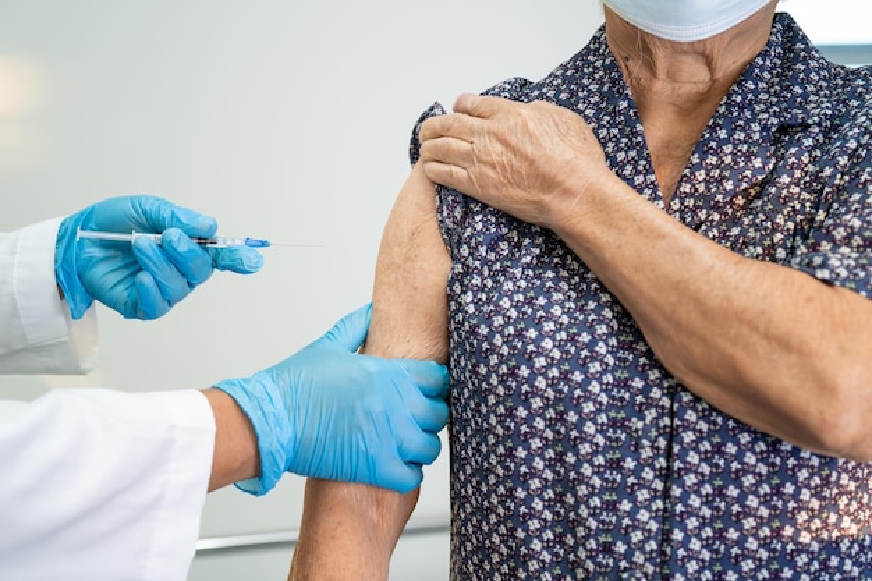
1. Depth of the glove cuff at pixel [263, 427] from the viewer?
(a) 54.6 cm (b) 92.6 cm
(b)
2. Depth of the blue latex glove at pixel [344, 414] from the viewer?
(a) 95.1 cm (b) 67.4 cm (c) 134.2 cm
(a)
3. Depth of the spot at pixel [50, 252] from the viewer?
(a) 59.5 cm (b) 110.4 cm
(b)
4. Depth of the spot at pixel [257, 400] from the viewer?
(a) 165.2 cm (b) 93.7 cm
(b)
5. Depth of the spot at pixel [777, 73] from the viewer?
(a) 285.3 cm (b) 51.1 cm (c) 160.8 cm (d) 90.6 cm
(d)
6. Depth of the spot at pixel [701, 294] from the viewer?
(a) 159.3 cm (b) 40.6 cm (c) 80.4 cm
(c)
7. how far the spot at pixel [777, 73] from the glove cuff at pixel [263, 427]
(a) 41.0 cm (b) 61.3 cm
(a)
